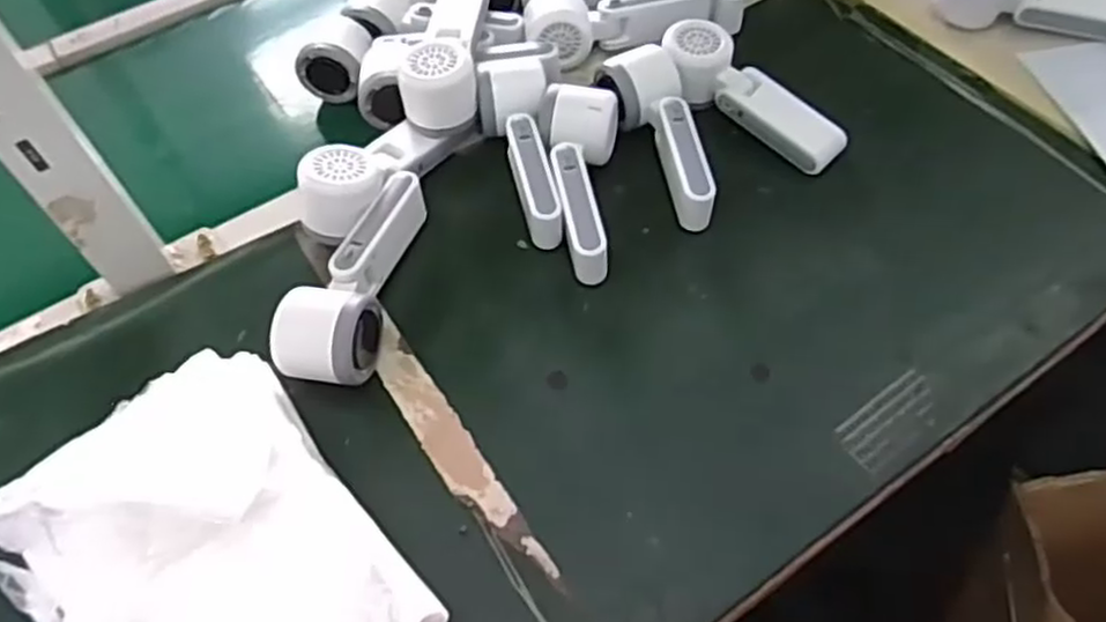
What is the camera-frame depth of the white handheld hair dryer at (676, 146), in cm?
62.1
